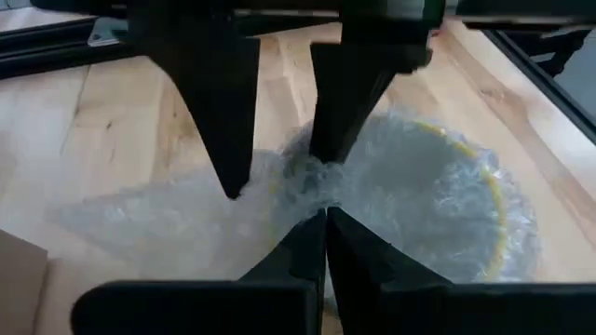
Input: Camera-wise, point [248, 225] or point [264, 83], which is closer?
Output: The closer one is point [248, 225].
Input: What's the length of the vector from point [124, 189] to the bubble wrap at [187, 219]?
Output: I get 2.7 inches.
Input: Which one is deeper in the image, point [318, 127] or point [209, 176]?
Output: Point [209, 176] sits farther back.
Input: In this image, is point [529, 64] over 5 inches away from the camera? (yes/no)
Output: Yes.
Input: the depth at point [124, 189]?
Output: It's roughly 9.8 inches from the lens.
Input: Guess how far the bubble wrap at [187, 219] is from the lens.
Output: Estimated at 9.0 inches.
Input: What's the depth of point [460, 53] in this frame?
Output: Roughly 12.6 inches from the viewpoint.
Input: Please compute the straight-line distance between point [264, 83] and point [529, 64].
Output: They're about 10.5 inches apart.
